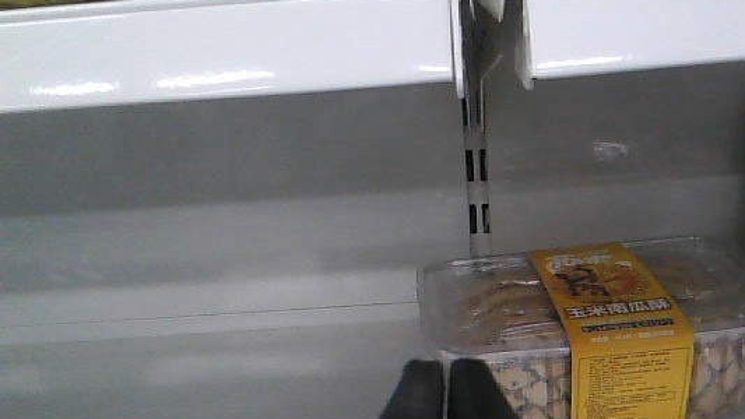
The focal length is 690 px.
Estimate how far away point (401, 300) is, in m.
0.660
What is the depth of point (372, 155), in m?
0.604
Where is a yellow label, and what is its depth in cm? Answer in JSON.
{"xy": [629, 333], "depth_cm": 43.8}
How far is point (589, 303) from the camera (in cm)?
46.6
